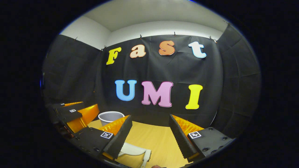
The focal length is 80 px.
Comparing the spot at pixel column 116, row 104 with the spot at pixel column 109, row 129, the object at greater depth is the spot at pixel column 116, row 104.
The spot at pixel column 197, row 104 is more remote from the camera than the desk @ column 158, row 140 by 19.0 centimeters.
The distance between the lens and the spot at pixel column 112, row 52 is 109.0 centimeters.
